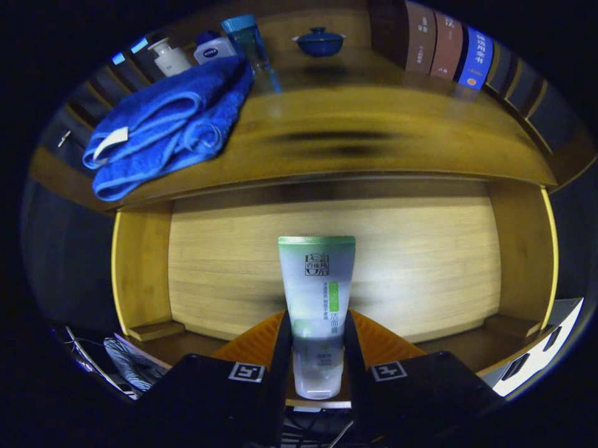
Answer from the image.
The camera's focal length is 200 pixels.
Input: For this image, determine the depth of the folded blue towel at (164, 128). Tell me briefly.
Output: Somewhere near 4.8 inches.
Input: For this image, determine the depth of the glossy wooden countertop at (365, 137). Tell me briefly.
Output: Somewhere near 5.1 inches.
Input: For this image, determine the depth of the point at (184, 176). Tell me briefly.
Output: Somewhere near 6.0 inches.
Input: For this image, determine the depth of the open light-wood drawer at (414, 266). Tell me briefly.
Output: Somewhere near 7.6 inches.
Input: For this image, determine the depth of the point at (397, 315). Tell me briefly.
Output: Somewhere near 7.3 inches.
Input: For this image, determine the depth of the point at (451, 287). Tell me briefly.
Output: Somewhere near 7.0 inches.
